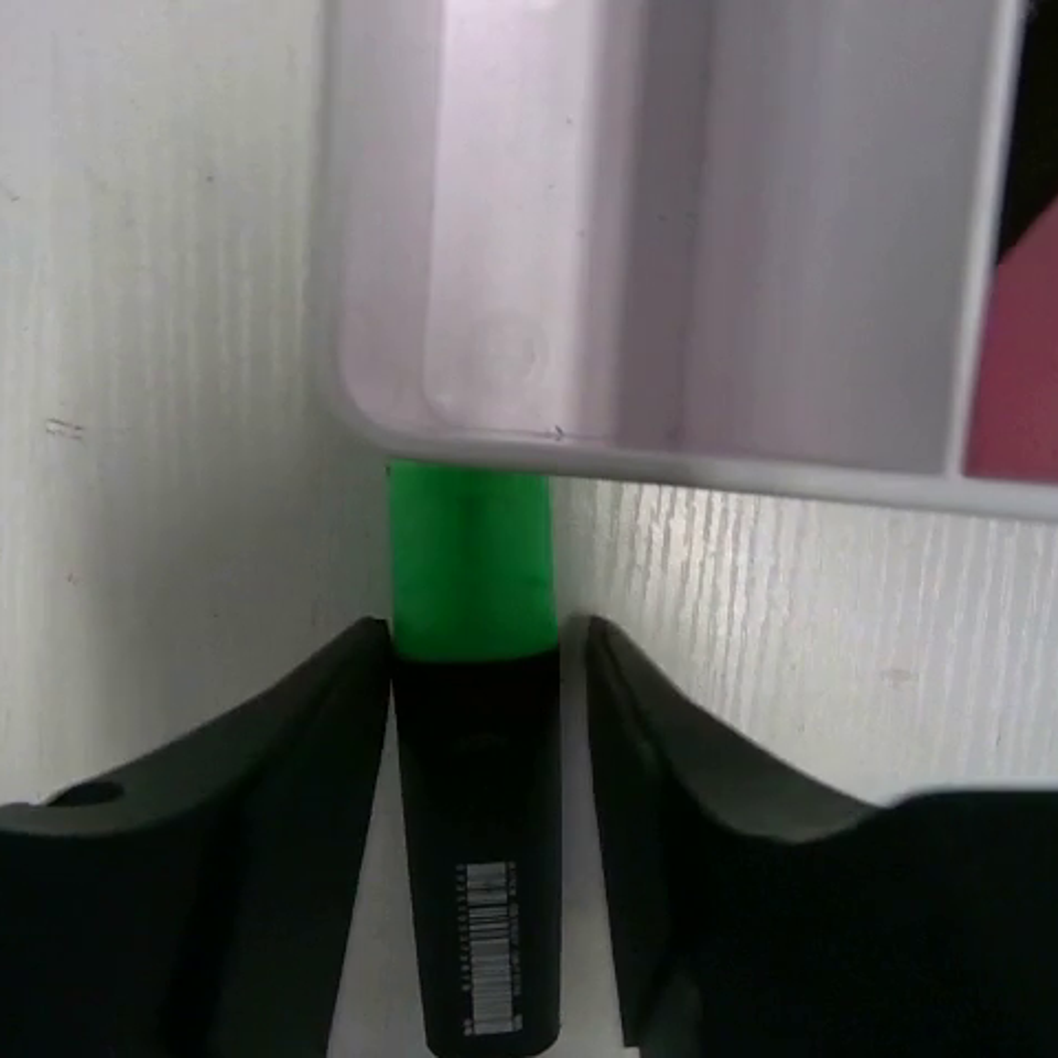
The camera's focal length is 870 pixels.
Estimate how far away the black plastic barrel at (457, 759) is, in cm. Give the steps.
Real size ≈ 2.6 cm
Endpoints: (400, 762), (559, 756)
Apparent size = √((559 − 400)² + (762 − 756)²) = 159 px
Depth = focal length × real size ÷ apparent size = 870 × 2.6 ÷ 159 = 14.2 cm
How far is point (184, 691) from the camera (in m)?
0.15
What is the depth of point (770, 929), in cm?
5.1
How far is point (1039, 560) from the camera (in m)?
0.15
